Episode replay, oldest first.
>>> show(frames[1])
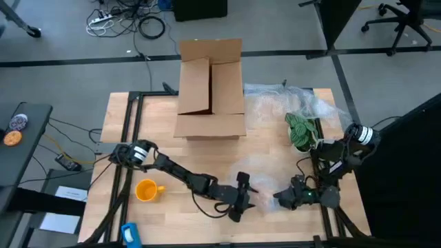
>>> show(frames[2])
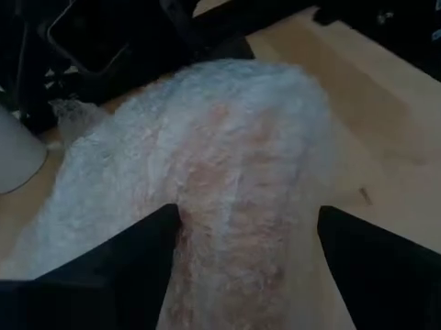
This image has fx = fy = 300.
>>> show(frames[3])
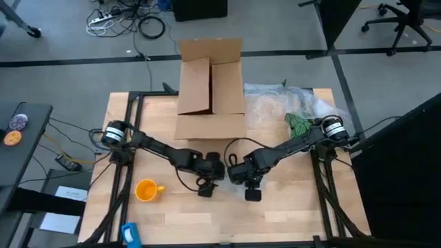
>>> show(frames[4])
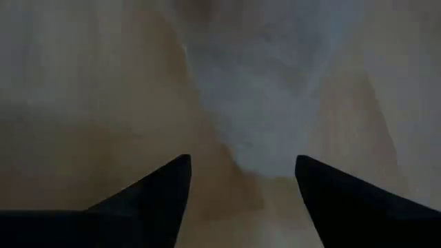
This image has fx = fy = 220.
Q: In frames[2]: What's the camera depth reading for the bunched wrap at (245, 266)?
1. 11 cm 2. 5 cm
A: 1
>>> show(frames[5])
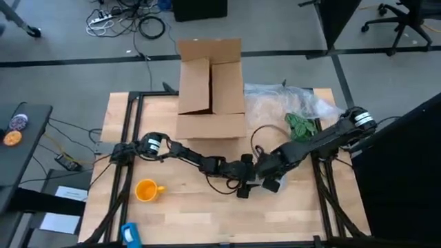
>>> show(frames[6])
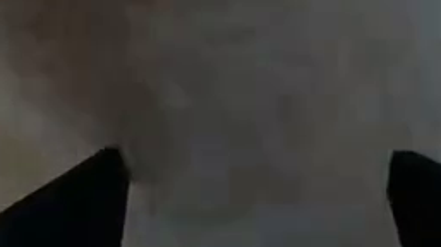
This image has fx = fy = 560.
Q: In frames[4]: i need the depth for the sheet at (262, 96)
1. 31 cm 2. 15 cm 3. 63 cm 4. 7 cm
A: 2
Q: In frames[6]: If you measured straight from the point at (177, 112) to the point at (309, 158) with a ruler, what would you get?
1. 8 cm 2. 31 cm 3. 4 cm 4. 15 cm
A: 3
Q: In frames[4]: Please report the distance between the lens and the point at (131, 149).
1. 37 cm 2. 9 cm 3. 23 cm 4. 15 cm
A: 4
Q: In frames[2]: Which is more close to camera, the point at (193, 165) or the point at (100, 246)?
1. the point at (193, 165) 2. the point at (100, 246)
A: 2
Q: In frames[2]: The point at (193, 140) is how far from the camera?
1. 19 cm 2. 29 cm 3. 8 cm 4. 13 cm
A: 4
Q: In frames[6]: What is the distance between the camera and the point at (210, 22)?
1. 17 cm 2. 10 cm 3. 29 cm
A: 1
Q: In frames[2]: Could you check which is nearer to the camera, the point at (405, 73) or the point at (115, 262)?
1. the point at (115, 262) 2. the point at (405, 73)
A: 1
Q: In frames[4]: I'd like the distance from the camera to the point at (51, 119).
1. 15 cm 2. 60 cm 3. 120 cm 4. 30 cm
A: 1
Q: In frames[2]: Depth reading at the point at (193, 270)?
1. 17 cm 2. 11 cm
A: 2
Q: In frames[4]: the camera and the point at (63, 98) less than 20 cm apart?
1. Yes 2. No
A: 1
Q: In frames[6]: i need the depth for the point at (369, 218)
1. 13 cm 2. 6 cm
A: 1
